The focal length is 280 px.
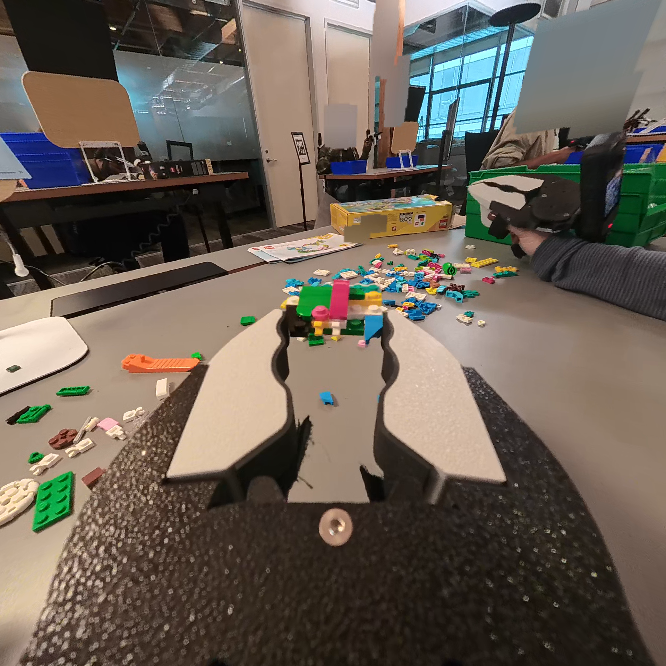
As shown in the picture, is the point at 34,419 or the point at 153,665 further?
the point at 34,419

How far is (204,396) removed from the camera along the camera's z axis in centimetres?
8.0

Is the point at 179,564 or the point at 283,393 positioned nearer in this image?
the point at 179,564

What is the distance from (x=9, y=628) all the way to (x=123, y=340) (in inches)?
10.22

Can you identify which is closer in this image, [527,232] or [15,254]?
[15,254]

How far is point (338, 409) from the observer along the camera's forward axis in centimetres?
22.0

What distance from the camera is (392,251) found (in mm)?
572

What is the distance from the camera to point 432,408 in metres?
0.078

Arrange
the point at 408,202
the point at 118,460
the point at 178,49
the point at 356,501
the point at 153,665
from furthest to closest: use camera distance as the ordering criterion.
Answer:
the point at 178,49
the point at 408,202
the point at 356,501
the point at 118,460
the point at 153,665

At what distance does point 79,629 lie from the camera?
4.1 centimetres

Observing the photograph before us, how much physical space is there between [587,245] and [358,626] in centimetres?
47.1

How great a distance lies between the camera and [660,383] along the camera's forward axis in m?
0.225

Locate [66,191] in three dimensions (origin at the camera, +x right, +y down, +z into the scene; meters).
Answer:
(-1.120, -0.595, 1.173)

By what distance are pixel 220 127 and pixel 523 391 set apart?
432.2 cm

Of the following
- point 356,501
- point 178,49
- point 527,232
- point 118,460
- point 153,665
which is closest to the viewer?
point 153,665

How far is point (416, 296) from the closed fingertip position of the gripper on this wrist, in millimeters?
261

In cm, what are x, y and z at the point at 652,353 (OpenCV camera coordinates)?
(29.3, 1.9, 25.6)

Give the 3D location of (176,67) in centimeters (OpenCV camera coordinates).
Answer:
(-163.9, -278.9, 293.1)

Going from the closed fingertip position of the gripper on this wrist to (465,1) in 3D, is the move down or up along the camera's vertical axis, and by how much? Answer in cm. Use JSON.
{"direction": "up", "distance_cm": 406.7}

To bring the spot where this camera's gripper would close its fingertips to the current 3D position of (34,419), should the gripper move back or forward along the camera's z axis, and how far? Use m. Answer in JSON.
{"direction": "forward", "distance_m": 0.080}

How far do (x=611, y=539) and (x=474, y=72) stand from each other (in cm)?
693.6

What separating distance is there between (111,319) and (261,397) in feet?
1.341

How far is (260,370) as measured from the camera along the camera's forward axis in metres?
0.090

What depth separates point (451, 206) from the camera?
67.0cm

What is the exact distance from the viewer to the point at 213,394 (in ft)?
0.264

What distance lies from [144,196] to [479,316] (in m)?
1.735

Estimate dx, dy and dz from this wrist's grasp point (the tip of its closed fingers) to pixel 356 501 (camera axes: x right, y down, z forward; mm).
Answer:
(13, 108, 19)
